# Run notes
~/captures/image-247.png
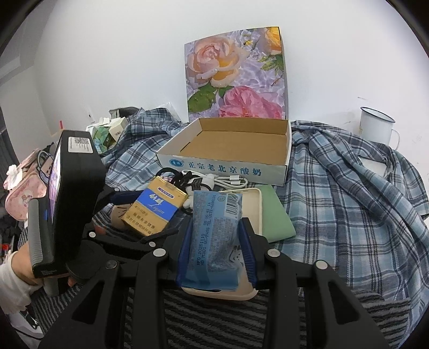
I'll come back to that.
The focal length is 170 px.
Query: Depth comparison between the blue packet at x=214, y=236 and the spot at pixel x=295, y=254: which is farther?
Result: the spot at pixel x=295, y=254
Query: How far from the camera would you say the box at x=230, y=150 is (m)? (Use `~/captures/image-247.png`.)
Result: 0.341m
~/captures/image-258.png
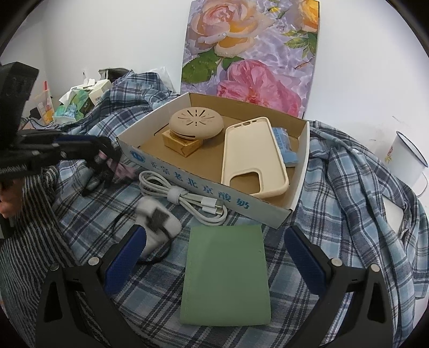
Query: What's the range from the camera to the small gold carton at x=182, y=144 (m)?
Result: 0.216m
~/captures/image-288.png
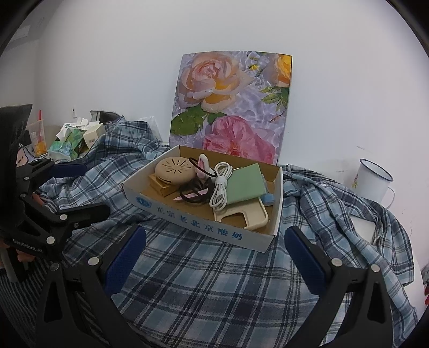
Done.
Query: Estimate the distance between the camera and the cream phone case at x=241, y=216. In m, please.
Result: 0.245m
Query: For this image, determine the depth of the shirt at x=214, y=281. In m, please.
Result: 0.159m
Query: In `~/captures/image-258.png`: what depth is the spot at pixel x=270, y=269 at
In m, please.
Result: 0.126m
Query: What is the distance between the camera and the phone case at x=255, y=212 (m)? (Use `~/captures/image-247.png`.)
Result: 0.192m
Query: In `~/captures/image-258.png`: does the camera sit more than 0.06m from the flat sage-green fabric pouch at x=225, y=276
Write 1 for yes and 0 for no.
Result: 1
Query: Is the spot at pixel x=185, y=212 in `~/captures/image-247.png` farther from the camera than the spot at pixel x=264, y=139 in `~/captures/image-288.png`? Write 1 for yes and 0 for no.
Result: 0
